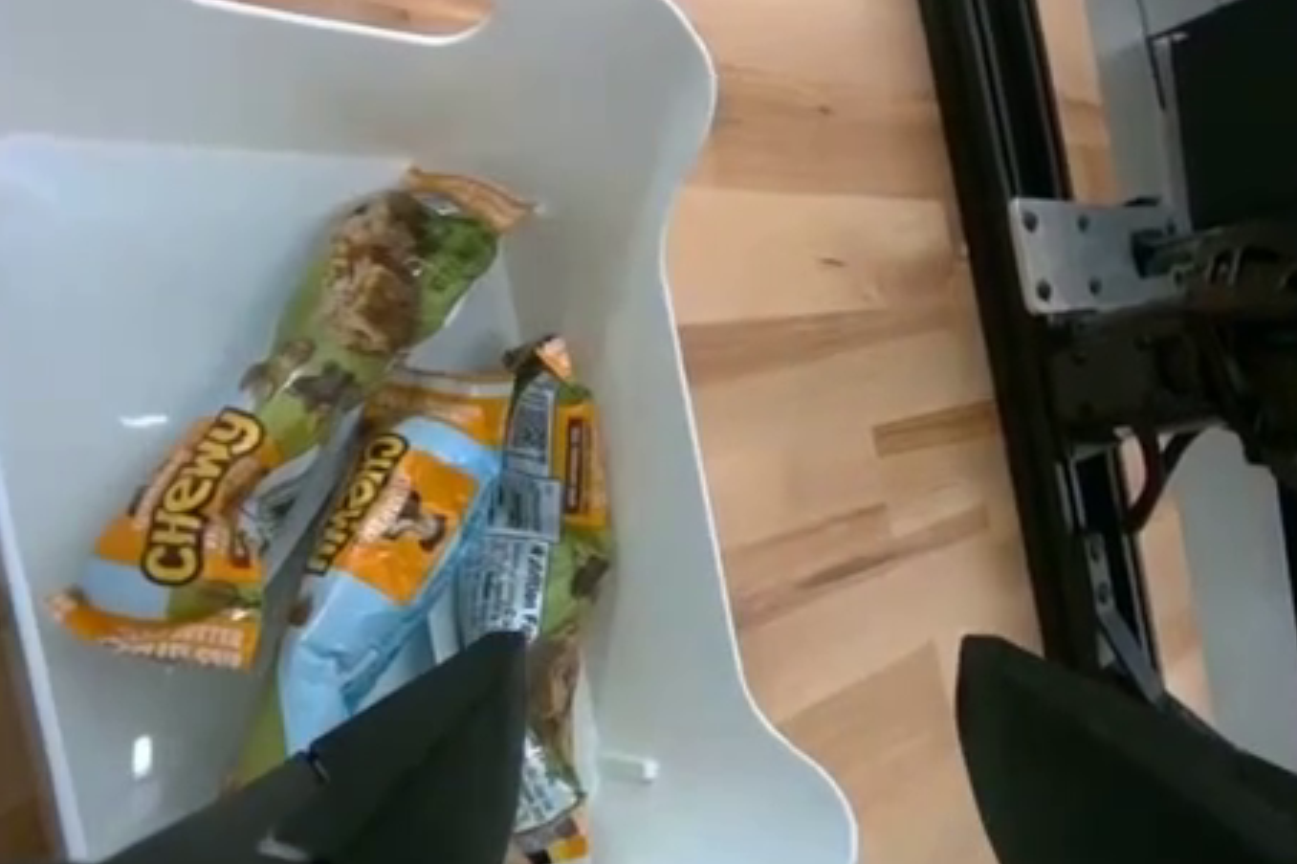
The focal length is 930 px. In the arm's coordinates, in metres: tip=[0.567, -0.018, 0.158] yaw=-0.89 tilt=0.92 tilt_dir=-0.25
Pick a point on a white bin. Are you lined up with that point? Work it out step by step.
White bin: pixel (695, 503)
Spot straight below the gripper: (346, 664)
Offset right in the image ≈ 0.072 m
Offset up in the image ≈ 0.036 m
Image right, in the arm's axes = (cos(yaw), sin(yaw)) = (cos(-0.89), sin(-0.89)) = (0.629, -0.777)
Image up, in the arm's axes = (-sin(yaw), cos(yaw)) = (0.777, 0.629)
Move = offset right × image right + offset up × image up = 0.072 × (0.629, -0.777) + 0.036 × (0.777, 0.629) = (0.073, -0.033) m
New position = tip + move = (0.567, -0.018) + (0.073, -0.033) = (0.640, -0.051) m
Length of the move = √(0.073² + (-0.033)²) = 0.080 m
Lined up (within 0.02 m)? 0.080 ≥ 0.02, so no
